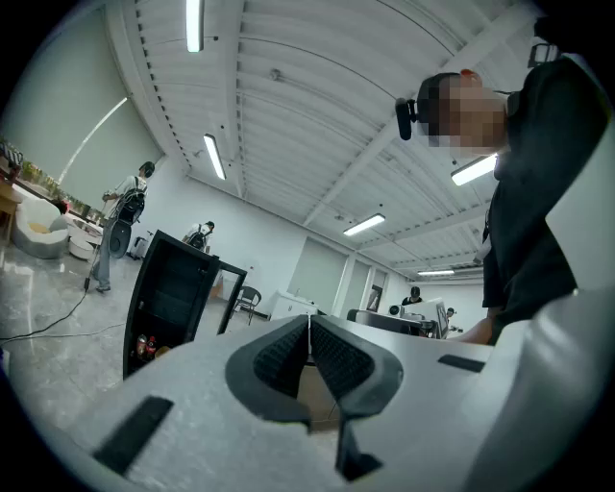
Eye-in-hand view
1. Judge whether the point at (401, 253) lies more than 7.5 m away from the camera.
Nope
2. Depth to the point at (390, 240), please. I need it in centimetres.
317.4 cm
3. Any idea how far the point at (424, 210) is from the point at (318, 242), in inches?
109.6 in
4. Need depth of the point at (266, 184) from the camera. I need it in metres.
3.021 m
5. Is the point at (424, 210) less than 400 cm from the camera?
Yep
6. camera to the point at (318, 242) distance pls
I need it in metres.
4.231 m
